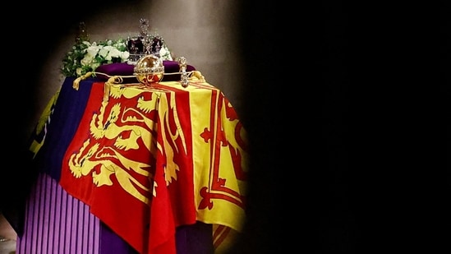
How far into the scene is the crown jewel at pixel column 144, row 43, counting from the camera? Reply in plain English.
4.86 m, roughly.
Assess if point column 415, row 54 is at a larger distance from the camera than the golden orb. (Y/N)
N
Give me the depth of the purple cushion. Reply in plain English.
It's about 4.78 m away.
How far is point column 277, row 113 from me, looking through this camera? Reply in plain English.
I'd estimate 2.24 m.
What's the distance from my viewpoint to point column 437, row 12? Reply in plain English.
2.14 m from the camera.
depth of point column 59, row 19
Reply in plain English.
Roughly 6.17 m.
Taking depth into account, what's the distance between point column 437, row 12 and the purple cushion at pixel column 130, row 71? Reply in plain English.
~2.87 m
